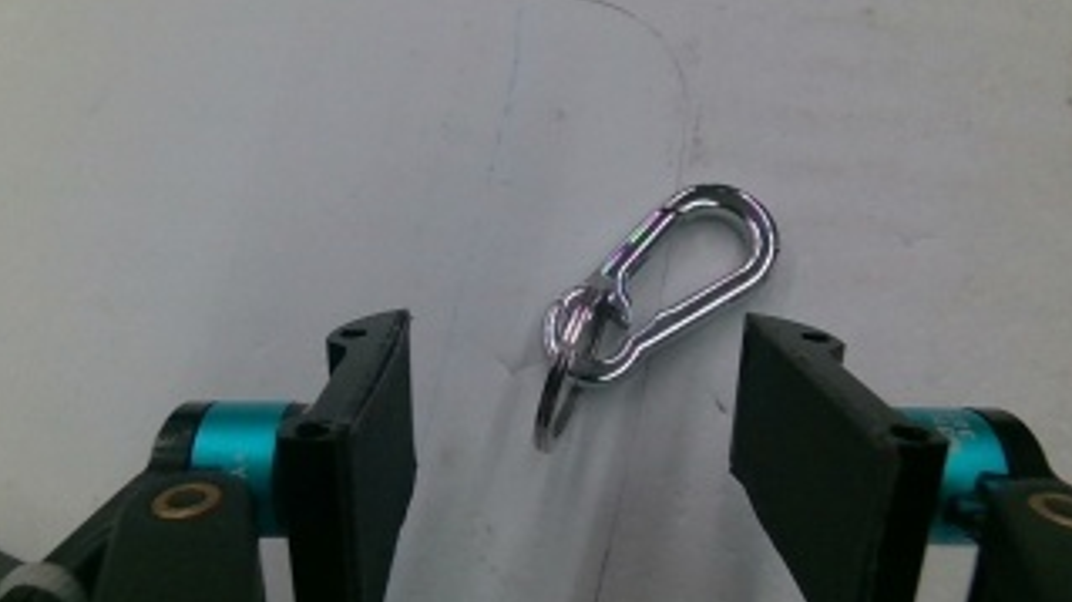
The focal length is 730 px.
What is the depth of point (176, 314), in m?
0.142
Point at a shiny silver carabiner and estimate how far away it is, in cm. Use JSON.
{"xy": [596, 307], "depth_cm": 13.3}
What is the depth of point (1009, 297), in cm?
13.1
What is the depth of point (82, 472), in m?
0.135
